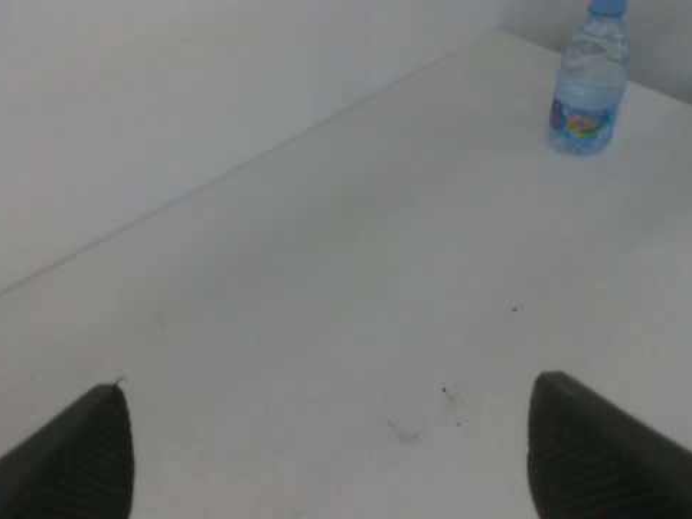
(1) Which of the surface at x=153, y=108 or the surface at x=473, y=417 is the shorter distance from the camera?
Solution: the surface at x=473, y=417
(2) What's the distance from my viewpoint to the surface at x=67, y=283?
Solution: 62.5 centimeters
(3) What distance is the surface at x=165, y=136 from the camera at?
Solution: 64.6 centimeters
